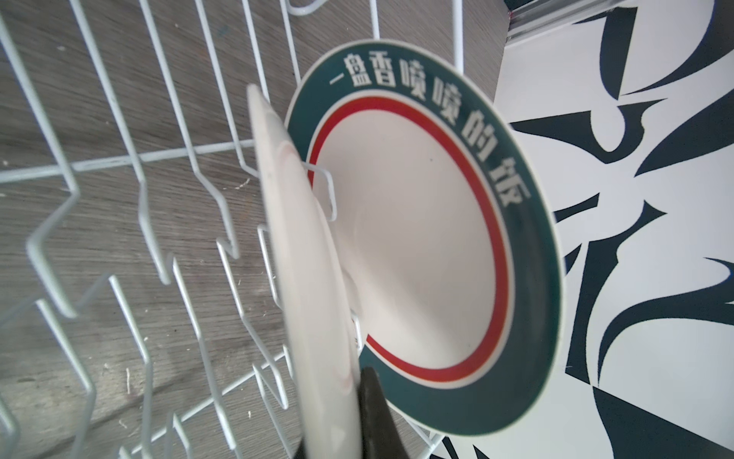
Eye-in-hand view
Distance of the spot at (127, 365) from the lens?
Answer:
The distance from the camera to the spot at (127, 365) is 16.0 cm.
Distance of the spot at (123, 346) from the lens?
Answer:
The distance from the camera to the spot at (123, 346) is 15.7 cm.
Distance of the spot at (70, 103) from the lens?
Answer:
The distance from the camera to the spot at (70, 103) is 13.0 cm.
